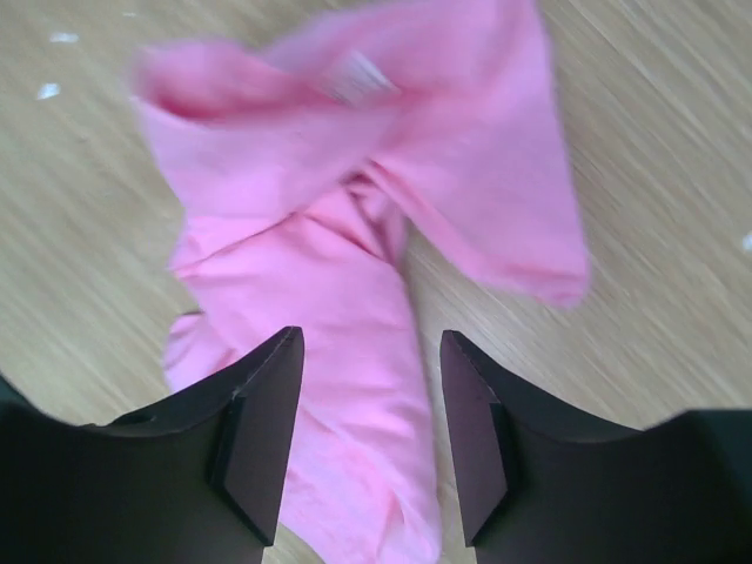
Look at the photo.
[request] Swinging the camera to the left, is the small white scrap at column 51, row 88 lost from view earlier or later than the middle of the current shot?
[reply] Later.
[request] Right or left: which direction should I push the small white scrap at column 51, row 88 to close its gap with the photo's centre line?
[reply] Right.
